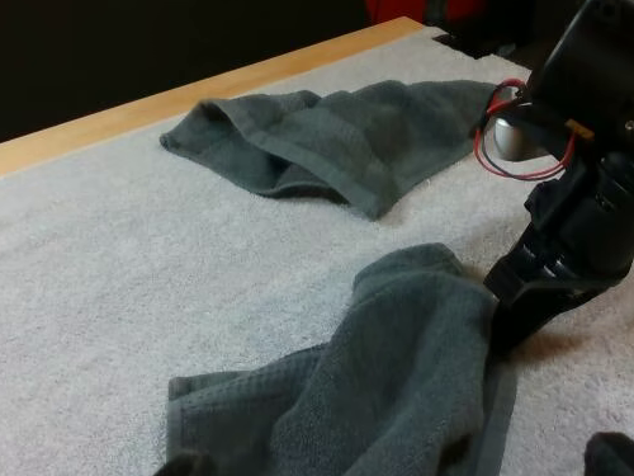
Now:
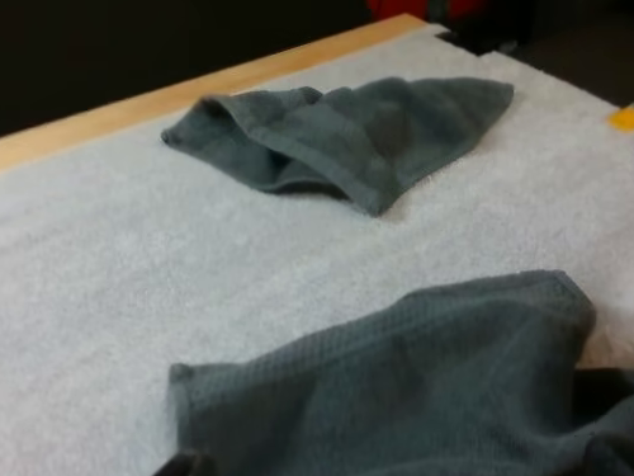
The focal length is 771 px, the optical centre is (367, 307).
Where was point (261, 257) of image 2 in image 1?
[261, 261]
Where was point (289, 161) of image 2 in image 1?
[288, 165]
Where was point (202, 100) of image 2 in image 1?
[200, 105]
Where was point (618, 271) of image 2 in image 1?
hidden
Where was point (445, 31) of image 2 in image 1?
[443, 33]
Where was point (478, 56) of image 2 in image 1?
[476, 59]
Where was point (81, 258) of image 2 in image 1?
[82, 263]
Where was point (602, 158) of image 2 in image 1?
hidden
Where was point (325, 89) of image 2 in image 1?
[323, 92]
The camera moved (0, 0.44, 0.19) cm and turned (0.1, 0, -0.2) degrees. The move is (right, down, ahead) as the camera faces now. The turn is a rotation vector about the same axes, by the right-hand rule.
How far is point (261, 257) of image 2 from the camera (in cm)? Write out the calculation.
In image 1: (261, 261)
Lens distortion: small
Without the rotation = (261, 261) rotated by (-0.1, 0, 0.2) degrees = (261, 262)
Disparity in y = 262 - 257 = 5 px, too small to triangulate
Depth: about 56.9 cm
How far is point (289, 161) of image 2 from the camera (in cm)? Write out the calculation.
In image 1: (288, 165)
Lens distortion: small
Without the rotation = (288, 165) rotated by (-0.1, 0, 0.2) degrees = (289, 166)
Disparity in y = 166 - 161 = 5 px, too small to triangulate
Depth: about 64.1 cm
